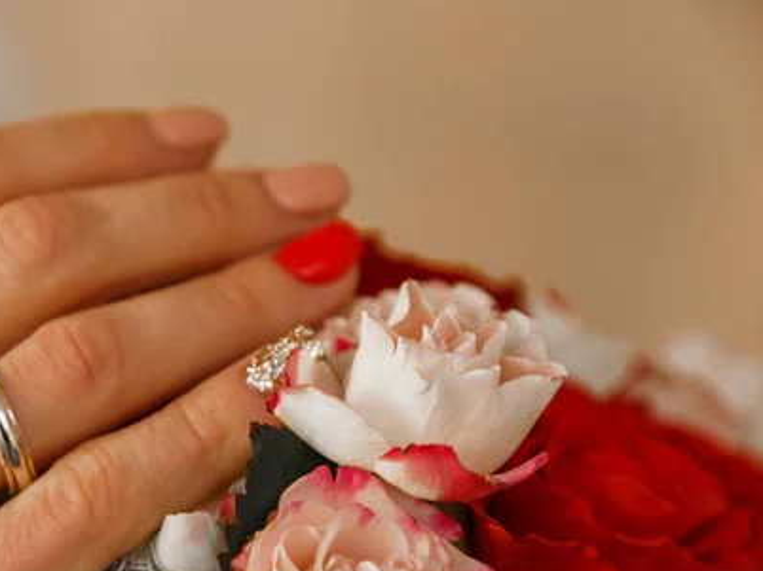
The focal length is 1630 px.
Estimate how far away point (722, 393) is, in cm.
33.5
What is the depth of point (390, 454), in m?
0.210
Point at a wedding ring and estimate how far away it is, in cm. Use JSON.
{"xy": [0, 427], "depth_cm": 25.4}
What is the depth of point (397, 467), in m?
0.210
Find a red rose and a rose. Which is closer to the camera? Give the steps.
Red rose: at (617, 552), depth ~ 23.4 cm
Rose: at (422, 391), depth ~ 20.9 cm
Compare the depths: 20.9 < 23.4
Answer: rose
